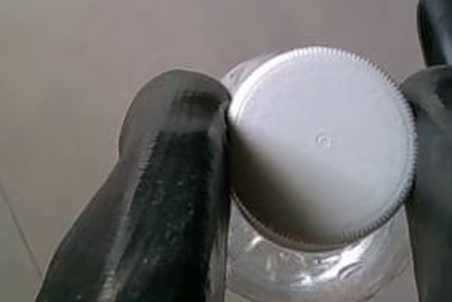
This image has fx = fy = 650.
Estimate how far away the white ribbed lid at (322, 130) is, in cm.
8.7
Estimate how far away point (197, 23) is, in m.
0.657
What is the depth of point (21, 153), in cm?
73.7
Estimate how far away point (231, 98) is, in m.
0.092
